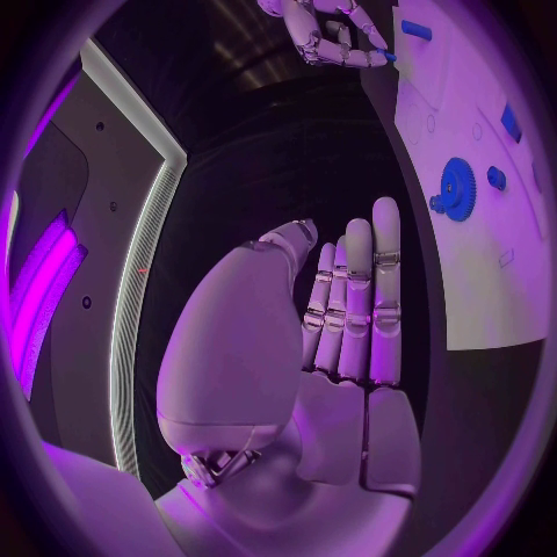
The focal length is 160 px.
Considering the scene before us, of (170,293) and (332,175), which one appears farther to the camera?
(170,293)

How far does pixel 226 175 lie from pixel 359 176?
948 millimetres

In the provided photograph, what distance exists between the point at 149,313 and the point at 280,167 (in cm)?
153.7

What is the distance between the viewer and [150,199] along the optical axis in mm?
1362

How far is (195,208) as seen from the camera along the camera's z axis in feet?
3.863

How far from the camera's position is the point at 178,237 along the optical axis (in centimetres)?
120.4

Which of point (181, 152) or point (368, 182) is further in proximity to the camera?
point (181, 152)

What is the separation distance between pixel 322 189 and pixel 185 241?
1073 millimetres

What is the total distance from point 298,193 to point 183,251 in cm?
94.4

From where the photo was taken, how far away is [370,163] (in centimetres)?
66.4

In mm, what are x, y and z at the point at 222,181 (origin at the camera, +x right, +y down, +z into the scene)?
(-457, -615, 1098)

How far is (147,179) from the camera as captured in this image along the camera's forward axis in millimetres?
1324

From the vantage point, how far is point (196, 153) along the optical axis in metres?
1.498

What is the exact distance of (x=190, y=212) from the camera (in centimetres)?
119.8

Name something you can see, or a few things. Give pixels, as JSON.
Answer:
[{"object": "blue gear", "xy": [454, 189]}]

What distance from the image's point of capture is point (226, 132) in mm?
1297

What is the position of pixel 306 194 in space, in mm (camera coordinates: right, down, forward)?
(139, -356, 772)

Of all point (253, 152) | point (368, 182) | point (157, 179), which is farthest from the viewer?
point (157, 179)
